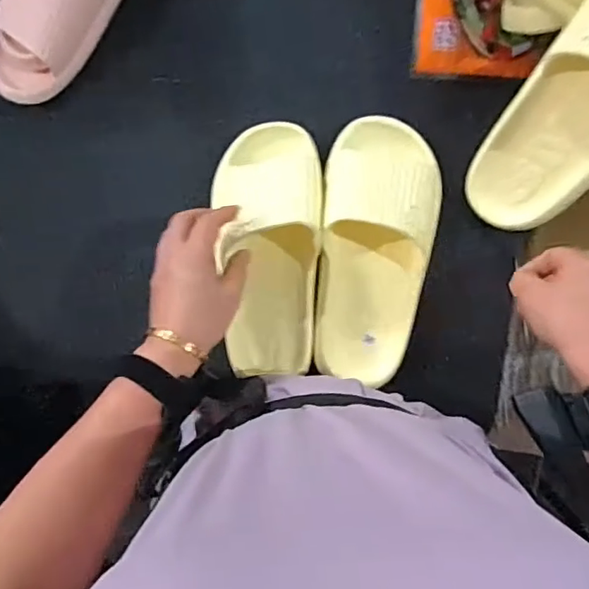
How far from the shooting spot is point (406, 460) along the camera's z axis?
304 millimetres

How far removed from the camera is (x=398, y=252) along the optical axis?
553 millimetres

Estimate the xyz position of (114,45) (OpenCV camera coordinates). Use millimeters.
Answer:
(-189, -258, 574)

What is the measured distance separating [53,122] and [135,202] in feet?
0.381

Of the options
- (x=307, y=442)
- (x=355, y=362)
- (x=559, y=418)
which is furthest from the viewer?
(x=355, y=362)

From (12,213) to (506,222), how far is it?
488 millimetres

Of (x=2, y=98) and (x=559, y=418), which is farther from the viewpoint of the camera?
(x=2, y=98)

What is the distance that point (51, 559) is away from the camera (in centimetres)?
30.7

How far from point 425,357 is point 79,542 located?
0.348 meters

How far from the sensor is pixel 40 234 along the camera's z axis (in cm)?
57.2

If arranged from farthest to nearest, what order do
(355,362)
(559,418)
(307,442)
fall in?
(355,362) → (559,418) → (307,442)

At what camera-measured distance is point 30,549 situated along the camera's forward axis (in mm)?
305

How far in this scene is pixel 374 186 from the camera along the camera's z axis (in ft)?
1.751

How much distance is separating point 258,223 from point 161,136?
17.9 centimetres

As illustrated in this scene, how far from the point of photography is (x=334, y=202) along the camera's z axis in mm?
521

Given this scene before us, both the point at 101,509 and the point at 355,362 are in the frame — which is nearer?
the point at 101,509

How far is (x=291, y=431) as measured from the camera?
35.0 cm

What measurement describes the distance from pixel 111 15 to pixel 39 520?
49.3 cm

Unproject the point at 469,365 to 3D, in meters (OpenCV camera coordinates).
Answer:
(0.159, 0.067, 0.545)

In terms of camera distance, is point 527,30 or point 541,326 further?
point 527,30

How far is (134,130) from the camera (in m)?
0.589

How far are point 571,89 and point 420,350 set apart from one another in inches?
9.48

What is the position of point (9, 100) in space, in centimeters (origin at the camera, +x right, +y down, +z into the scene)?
(-29.6, -20.1, 55.2)
